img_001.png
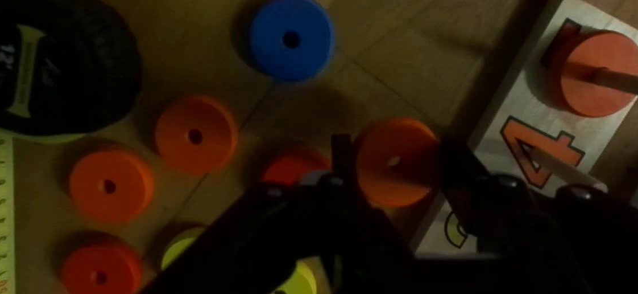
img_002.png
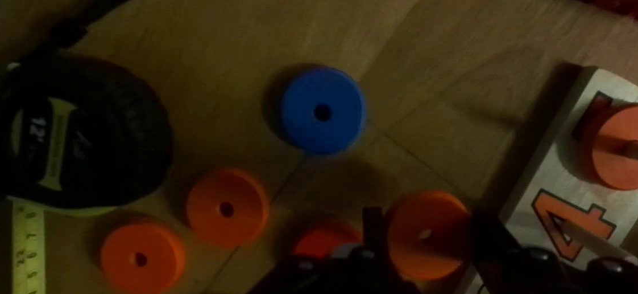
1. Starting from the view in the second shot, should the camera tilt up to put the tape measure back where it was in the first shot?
no
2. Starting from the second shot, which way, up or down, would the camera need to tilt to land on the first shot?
down
